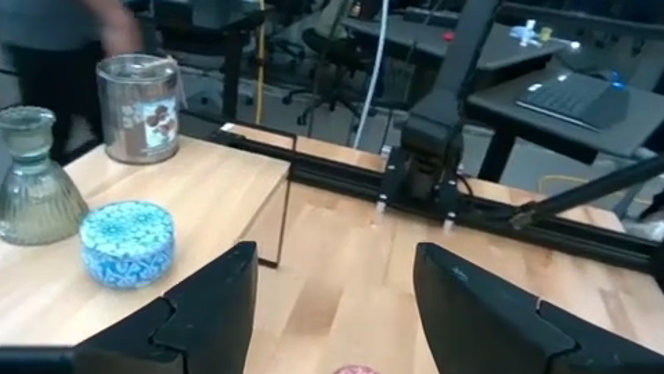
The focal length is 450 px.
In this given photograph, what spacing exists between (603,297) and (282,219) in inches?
17.56

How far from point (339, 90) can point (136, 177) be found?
116.43 inches

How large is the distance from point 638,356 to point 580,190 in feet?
2.24

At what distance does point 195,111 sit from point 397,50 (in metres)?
2.01

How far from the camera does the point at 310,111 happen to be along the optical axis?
10.120 feet

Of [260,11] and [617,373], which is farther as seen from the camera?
[260,11]

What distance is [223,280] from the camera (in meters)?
0.08

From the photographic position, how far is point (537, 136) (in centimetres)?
103.9

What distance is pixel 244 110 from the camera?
297.6cm

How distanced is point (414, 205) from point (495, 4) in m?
0.30

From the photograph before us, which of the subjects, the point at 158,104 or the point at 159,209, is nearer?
the point at 159,209

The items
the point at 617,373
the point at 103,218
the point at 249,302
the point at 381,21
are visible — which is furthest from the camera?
the point at 381,21

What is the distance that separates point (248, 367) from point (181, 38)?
202.2 centimetres

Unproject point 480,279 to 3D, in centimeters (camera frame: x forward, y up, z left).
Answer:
(8.6, -1.7, -2.8)

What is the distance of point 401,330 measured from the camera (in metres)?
0.51

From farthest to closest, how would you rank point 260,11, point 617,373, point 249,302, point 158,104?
point 260,11 > point 158,104 > point 249,302 > point 617,373

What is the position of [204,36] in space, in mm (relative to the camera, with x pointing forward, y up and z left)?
(2085, 717, 614)

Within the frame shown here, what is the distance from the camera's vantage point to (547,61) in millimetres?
1360

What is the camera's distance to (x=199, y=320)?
6.5 centimetres

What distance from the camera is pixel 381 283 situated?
1.886 feet

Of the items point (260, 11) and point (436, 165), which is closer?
point (436, 165)

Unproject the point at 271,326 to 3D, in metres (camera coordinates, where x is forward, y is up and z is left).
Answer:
(0.482, -0.150, 0.066)

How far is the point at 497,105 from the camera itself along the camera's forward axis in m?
1.07
